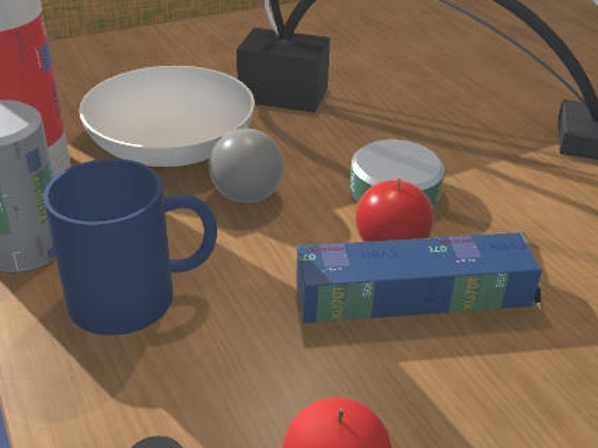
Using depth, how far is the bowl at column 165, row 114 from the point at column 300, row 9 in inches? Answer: ~7.1 inches
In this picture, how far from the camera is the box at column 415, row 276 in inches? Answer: ~21.4 inches
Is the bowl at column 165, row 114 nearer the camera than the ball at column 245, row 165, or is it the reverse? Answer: the ball
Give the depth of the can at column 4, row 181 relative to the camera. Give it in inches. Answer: ~21.3 inches
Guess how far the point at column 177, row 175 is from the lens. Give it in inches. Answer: ~28.0 inches
